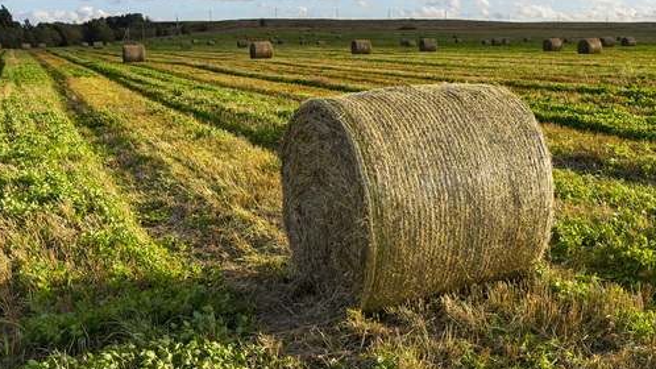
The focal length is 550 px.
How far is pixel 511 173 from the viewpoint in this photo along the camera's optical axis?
5375 millimetres

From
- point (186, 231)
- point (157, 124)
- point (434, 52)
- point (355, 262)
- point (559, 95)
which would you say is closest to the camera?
point (355, 262)

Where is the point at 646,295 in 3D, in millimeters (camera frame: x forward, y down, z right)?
(5483, 1081, 3089)

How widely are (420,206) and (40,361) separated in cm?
349

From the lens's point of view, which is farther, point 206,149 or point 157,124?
point 157,124

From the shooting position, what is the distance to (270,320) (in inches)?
209

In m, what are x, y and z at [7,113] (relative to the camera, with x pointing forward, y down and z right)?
(16.41, -2.14, -9.74)

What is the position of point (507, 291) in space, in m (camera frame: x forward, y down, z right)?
(5.40, 1.04, 1.73)

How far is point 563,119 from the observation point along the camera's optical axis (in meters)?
14.6

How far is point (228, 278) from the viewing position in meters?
6.08

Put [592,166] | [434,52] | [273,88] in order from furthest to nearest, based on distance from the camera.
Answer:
[434,52] → [273,88] → [592,166]

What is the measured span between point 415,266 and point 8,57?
65.4m

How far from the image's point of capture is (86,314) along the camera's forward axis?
191 inches

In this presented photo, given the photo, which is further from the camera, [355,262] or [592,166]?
[592,166]

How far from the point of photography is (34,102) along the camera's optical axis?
19.6 m

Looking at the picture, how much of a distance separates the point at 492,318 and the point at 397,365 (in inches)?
46.9

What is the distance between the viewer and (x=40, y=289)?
5.43 m

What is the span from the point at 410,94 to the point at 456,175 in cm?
114

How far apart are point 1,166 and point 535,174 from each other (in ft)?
28.9

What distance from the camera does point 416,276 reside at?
205 inches

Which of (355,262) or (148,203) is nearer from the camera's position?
(355,262)

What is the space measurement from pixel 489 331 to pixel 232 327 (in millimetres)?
2315

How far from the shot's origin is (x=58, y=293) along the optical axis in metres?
5.48
